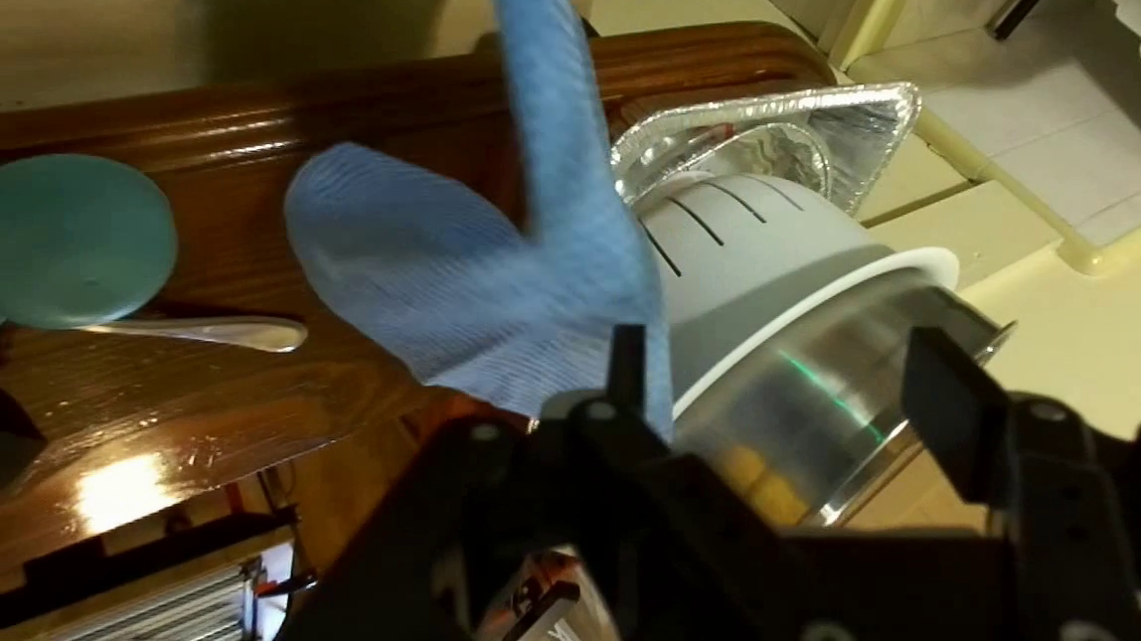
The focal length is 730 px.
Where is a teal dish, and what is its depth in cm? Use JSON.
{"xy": [85, 240], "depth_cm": 28.4}
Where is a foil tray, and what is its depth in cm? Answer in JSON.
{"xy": [865, 130], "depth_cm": 47.3}
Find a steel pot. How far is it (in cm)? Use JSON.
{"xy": [795, 401], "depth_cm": 34.2}
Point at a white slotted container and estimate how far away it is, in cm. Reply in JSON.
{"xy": [746, 243], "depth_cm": 39.5}
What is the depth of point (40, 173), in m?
0.273
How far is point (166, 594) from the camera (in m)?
1.148
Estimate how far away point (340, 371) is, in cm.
43.4
